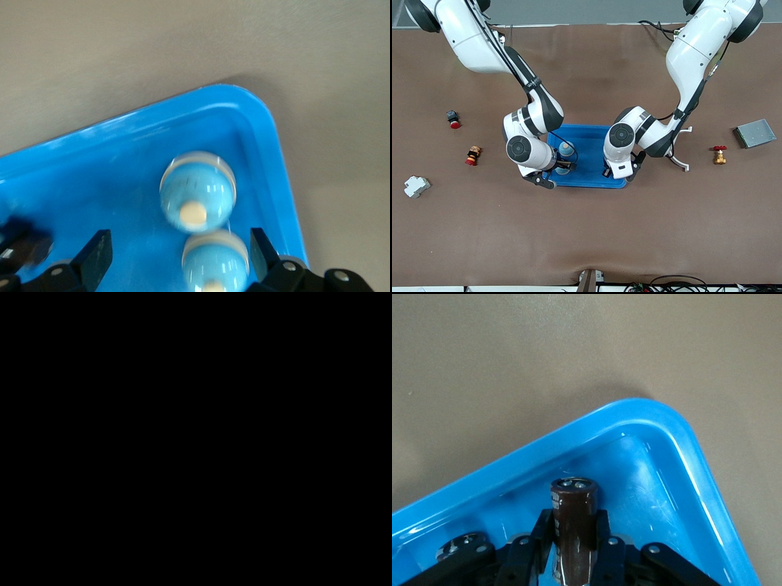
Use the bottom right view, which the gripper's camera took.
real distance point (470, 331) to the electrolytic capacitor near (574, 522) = 13 centimetres.
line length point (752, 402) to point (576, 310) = 13 centimetres.
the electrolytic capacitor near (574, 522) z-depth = 13 centimetres.
